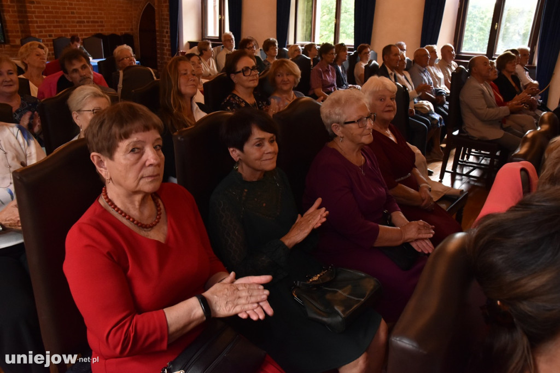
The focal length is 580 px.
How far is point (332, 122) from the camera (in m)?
2.348
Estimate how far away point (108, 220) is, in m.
1.551
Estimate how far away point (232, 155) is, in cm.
203.8
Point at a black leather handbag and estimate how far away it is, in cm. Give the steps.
Pixel: (336, 296)
Endpoints: (294, 298), (380, 290)
Apparent span = √((380 − 294)² + (298 − 290)²) = 86 px
True span ≈ 27.5 cm
Distance from the camera = focal length × true span / apparent span = 580 × 27.5 / 86 = 185.5 cm
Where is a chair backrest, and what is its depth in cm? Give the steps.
Pixel: (47, 238)
Endpoints: (59, 149), (59, 371)
Apparent span = 371 − 149 = 222 px
True span ≈ 60.3 cm
Distance from the camera = focal length × true span / apparent span = 580 × 60.3 / 222 = 157.5 cm
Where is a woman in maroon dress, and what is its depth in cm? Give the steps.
Pixel: (361, 204)
Endpoints: (329, 96), (396, 318)
Apparent span = √((396 − 329)² + (318 − 96)²) = 232 px
True span ≈ 89.8 cm
Distance from the camera = focal length × true span / apparent span = 580 × 89.8 / 232 = 224.5 cm
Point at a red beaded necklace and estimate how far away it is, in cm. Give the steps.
Pixel: (130, 217)
Endpoints: (103, 199), (160, 219)
Apparent span = √((160 − 103)² + (219 − 199)²) = 60 px
True span ≈ 16.8 cm
Distance from the camera = focal length × true span / apparent span = 580 × 16.8 / 60 = 162.4 cm
